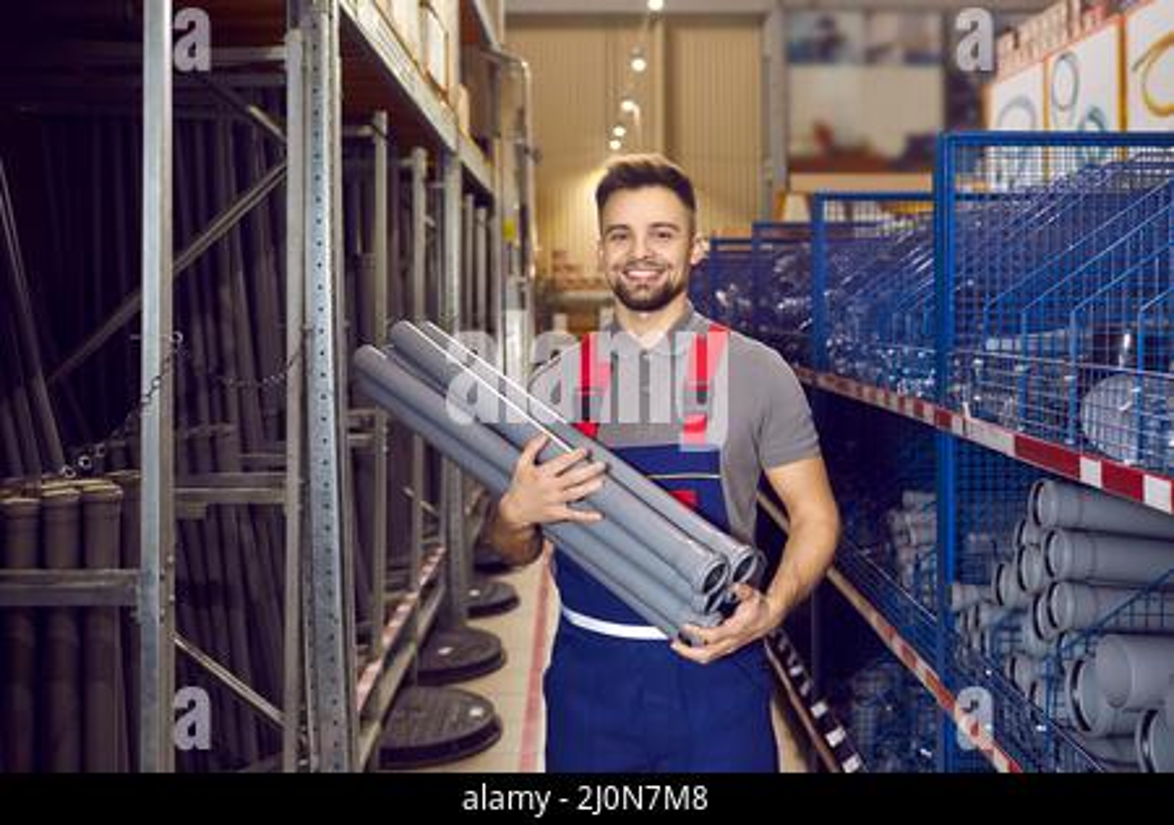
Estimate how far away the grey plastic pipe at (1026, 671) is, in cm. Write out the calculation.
Endpoints: (1009, 658), (1039, 679)
Actual span ≈ 9.5 cm
Span in pixels = √((1039 − 1009)² + (679 − 658)²) = 37 px
Focal length ≈ 1130 px
Distance from the camera = focal length × actual span ÷ span in pixels = 1130 × 9.5 ÷ 37 = 290.1 cm
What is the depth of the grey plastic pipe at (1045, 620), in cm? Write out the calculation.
Endpoints: (1038, 596), (1051, 641)
Actual span ≈ 11.7 cm
Span in pixels = √((1051 − 1038)² + (641 − 596)²) = 47 px
Distance from the camera = focal length × actual span ÷ span in pixels = 1130 × 11.7 ÷ 47 = 281.3 cm
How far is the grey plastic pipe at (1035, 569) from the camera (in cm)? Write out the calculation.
Endpoints: (1026, 546), (1038, 592)
Actual span ≈ 12.0 cm
Span in pixels = √((1038 − 1026)² + (592 − 546)²) = 48 px
Distance from the camera = focal length × actual span ÷ span in pixels = 1130 × 12.0 ÷ 48 = 282.5 cm
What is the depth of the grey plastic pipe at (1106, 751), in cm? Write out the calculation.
Endpoints: (1082, 749), (1136, 752)
Actual span ≈ 12.5 cm
Span in pixels = √((1136 − 1082)² + (752 − 749)²) = 54 px
Distance from the camera = focal length × actual span ÷ span in pixels = 1130 × 12.5 ÷ 54 = 261.6 cm
